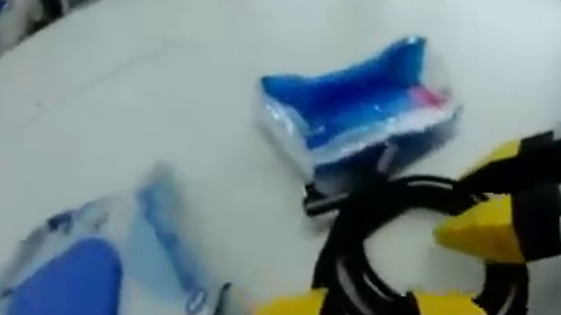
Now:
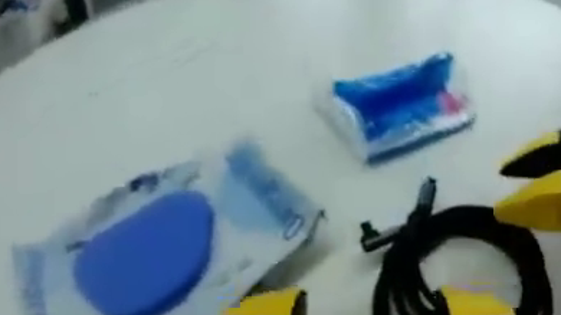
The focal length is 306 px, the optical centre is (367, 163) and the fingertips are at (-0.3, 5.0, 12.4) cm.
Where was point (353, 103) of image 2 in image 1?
[291, 103]
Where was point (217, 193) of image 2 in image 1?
[125, 241]
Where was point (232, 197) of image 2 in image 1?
[139, 248]
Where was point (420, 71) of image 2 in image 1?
[386, 59]
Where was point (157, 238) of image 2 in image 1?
[69, 294]
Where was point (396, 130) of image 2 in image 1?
[351, 133]
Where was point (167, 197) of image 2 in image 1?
[79, 243]
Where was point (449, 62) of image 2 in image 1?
[421, 48]
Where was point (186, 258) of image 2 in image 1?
out of view
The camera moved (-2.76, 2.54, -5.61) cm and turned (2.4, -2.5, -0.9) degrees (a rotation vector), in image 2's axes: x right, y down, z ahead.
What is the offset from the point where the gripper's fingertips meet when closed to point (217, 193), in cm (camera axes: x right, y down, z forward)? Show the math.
Match in image 1: (125, 241)
Lens distortion: too large to triangulate
Depth ~ 18.3 cm
Right of the camera ~ -9.8 cm
Down from the camera ~ 1.9 cm
Offset = (right, down, depth) - fingertips = (-9.8, 1.9, 18.3) - (-0.3, 5.0, 12.4) = (-9.5, -3.1, 5.9) cm
Would the fingertips close on that exact spot? no
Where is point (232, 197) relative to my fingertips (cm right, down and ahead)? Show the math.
Match in image 1: (139, 248)
Lens distortion: too large to triangulate
Depth ~ 18.1 cm
Right of the camera ~ -8.6 cm
Down from the camera ~ 2.2 cm
Offset = (right, down, depth) - fingertips = (-8.6, 2.2, 18.1) - (-0.3, 5.0, 12.4) = (-8.3, -2.8, 5.7) cm
Would the fingertips close on that exact spot? no
